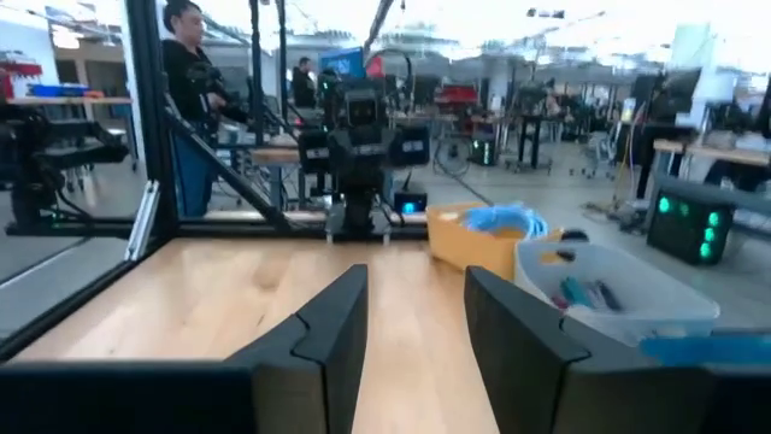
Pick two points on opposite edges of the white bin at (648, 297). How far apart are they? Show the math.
True size ≈ 21.4 cm
Opposite edges: (518, 245), (697, 334)
Size in the image = √((697 − 518)² + (334 − 245)²) = 200 px
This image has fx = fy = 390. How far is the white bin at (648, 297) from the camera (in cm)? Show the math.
Depth = focal length × true size / size in the image = 390 × 21.4 / 200 = 41.7 cm
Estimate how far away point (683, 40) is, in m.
3.713
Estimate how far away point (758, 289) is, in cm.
253.1
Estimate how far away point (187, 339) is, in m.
0.428
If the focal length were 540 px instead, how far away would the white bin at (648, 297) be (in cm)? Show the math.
Depth = focal length × true size / size in the image = 540 × 21.4 / 200 = 57.8 cm
